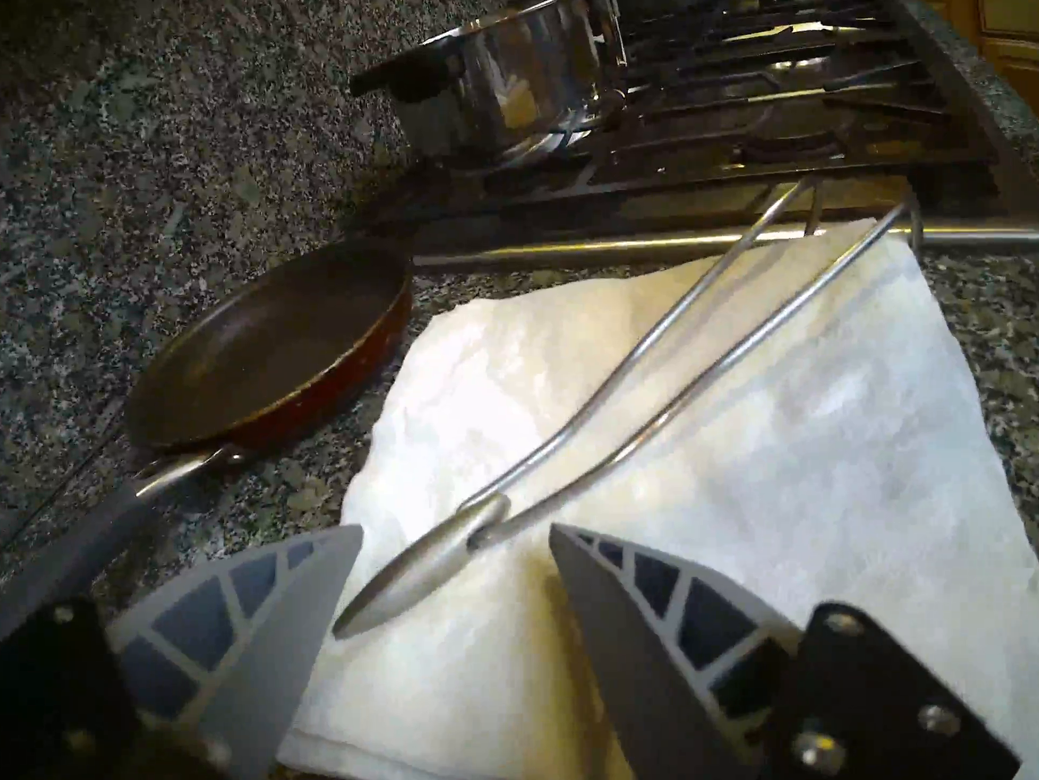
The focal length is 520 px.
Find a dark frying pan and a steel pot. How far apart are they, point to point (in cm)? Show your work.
Dark frying pan: pixel (274, 347), depth ≈ 36.5 cm
Steel pot: pixel (511, 59), depth ≈ 33.4 cm
Difference across the image ≈ 25.5 cm
Depth difference = 36.5 − 33.4 = 3.1 cm
Straight-line distance = √(difference across the image² + depth difference²) = √(25.5² + 3.1²) = 25.7 cm
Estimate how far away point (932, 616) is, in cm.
7.7
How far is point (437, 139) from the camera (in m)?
0.404
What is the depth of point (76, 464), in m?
0.371
